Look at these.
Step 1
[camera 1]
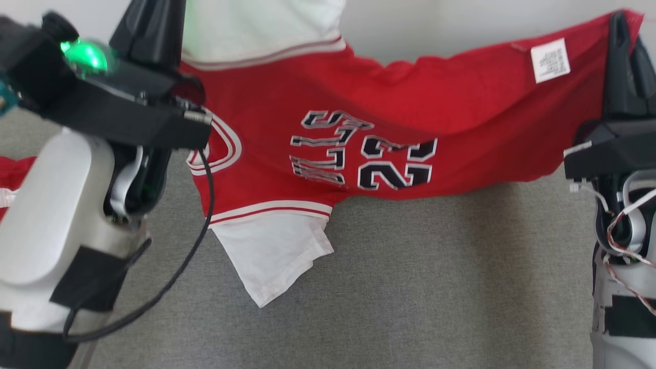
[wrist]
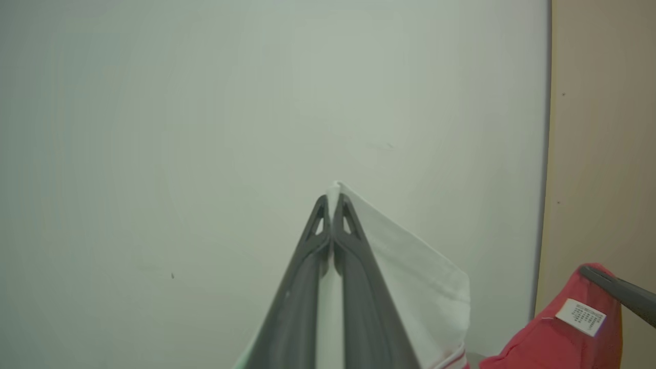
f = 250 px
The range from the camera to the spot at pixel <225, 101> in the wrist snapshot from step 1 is 39.5 centimeters.
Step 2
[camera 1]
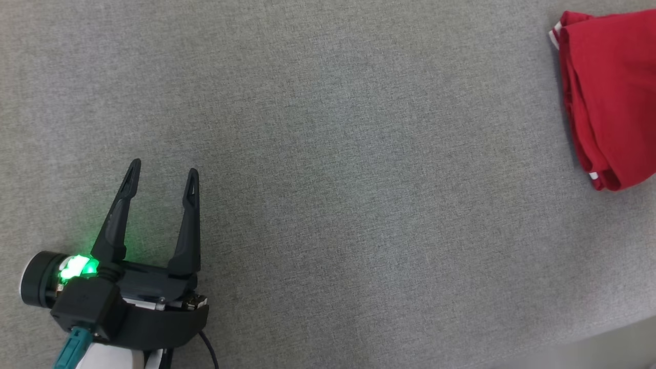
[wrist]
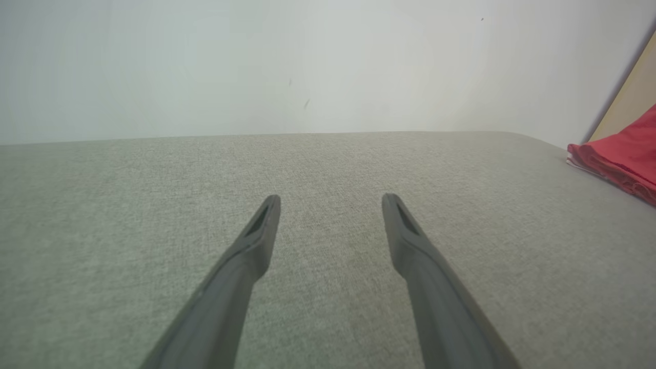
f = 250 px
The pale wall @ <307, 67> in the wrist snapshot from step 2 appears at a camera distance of 42.3 centimeters.
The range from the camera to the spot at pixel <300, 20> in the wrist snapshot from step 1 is 45.3 centimeters.
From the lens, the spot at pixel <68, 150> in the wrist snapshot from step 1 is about 31.1 centimeters away.
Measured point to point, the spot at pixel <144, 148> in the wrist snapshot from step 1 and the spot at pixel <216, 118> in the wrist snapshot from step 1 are 11.1 centimeters apart.
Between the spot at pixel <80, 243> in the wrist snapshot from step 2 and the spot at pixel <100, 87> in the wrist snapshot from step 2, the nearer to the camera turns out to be the spot at pixel <80, 243> in the wrist snapshot from step 2.
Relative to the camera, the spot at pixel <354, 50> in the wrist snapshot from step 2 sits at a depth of 43.8 centimeters.
